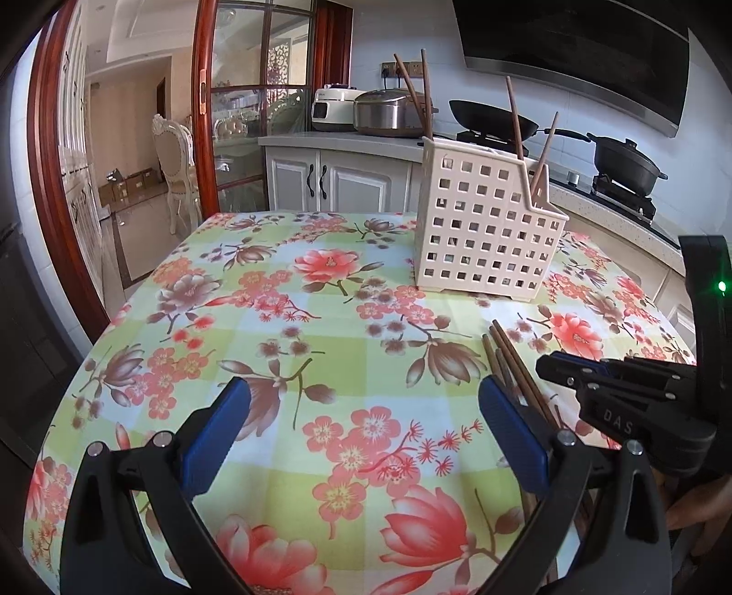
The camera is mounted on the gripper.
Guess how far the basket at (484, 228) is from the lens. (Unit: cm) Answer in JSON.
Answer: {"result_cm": 23.7}
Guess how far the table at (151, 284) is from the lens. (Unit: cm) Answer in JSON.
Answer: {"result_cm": 27.7}
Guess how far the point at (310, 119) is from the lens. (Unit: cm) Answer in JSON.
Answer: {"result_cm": 129.6}
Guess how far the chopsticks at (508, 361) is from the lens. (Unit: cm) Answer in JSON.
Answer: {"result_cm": 21.1}
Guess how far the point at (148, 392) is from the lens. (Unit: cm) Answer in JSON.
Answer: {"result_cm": 16.4}
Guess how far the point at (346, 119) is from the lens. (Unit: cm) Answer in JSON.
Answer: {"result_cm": 108.6}
